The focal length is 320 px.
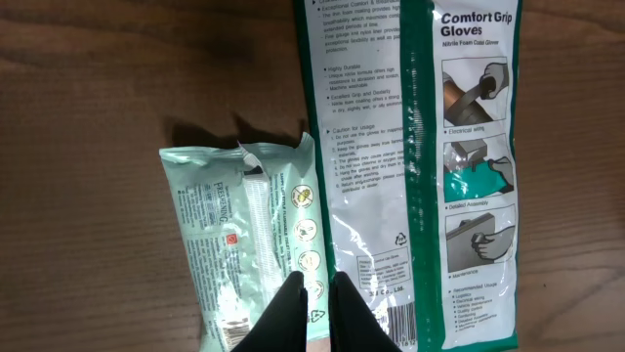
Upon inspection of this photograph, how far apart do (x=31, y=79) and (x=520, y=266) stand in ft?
1.083

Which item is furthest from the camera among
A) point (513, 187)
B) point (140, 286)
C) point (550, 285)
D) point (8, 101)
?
point (550, 285)

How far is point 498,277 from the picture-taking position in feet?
0.703

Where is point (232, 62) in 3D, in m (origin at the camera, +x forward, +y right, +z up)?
(0.172, -0.045, 0.062)

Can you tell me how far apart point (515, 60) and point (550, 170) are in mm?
89

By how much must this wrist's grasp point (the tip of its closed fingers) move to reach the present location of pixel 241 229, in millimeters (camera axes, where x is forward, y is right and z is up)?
(68, -37, 7)

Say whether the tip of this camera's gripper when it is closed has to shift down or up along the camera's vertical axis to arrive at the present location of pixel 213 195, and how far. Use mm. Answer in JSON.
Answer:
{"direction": "up", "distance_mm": 25}

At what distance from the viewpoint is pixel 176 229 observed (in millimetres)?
181

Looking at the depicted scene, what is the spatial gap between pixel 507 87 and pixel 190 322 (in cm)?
24.3

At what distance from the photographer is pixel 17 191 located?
16.2cm

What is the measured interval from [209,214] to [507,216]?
186 mm

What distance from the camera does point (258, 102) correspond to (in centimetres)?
17.8

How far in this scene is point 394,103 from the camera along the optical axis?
0.595ft

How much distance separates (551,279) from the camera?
0.818ft

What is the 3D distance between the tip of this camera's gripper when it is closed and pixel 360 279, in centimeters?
11.1

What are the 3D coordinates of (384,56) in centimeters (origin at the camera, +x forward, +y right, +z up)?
(17.6, 3.8, 6.7)

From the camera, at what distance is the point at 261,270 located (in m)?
0.171

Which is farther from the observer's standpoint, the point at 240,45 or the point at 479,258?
the point at 479,258

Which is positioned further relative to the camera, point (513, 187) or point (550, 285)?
point (550, 285)

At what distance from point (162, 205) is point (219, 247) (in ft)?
0.147

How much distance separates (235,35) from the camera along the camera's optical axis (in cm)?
17.0

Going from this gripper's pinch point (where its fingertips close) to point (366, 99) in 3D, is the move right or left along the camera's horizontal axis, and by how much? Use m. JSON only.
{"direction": "right", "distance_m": 0.030}

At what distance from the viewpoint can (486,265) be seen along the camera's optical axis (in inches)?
8.34

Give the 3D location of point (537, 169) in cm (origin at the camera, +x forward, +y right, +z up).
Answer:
(22.7, 16.1, 0.5)

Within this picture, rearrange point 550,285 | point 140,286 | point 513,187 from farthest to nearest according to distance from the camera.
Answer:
point 550,285 > point 513,187 > point 140,286

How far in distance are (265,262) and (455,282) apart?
0.129m

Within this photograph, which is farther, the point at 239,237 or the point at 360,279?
the point at 360,279
